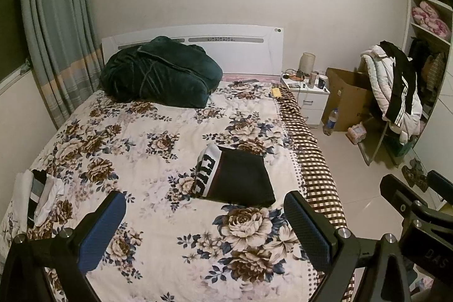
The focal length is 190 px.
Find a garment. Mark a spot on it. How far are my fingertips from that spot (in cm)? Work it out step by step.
Where the fingertips would meet: pixel (202, 184), depth: about 13.1 cm
Garment: pixel (235, 178), depth: about 73.9 cm
Forward = object depth - fingertip depth = 73.9 - 13.1 = 60.8 cm
Right of the fingertips: about 12.8 cm
Down from the fingertips: about 13.9 cm
Distance = sqrt(forward^2 + right^2 + down^2) = sqrt(60.8^2 + 12.8^2 + 13.9^2) = 63.7 cm
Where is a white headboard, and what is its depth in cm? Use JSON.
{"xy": [234, 45], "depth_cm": 158.5}
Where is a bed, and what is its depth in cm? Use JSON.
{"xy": [152, 161], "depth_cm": 91.0}
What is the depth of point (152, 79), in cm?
125.5
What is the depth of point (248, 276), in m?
0.49
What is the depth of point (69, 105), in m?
1.38
